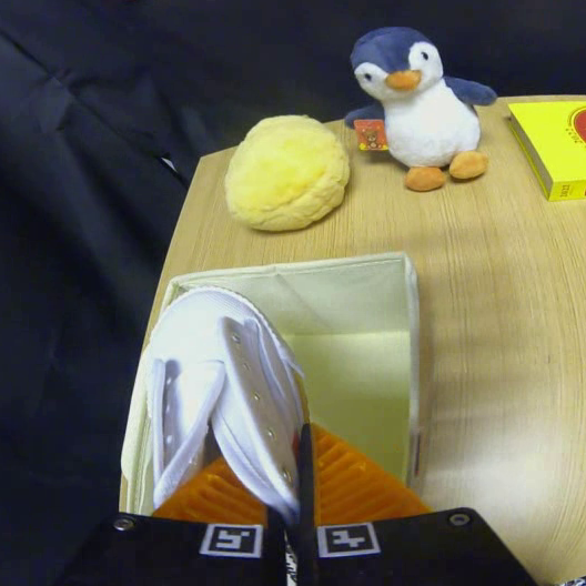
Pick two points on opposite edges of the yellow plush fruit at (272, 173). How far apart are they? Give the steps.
True size ≈ 14.3 cm
Endpoints: (226, 173), (349, 173)
Apparent size = 349 - 226 = 123 px
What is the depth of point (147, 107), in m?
0.731
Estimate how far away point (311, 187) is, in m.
0.389
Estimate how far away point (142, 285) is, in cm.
95.1
